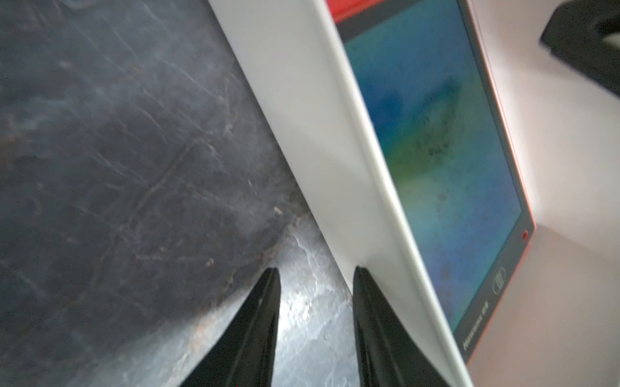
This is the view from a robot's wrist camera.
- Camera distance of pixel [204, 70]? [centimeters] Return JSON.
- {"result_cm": 10.8}
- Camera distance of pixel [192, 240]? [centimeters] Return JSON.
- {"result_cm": 10.0}
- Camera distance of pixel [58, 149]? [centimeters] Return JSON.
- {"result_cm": 8.2}
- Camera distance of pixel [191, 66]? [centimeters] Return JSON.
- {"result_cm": 10.5}
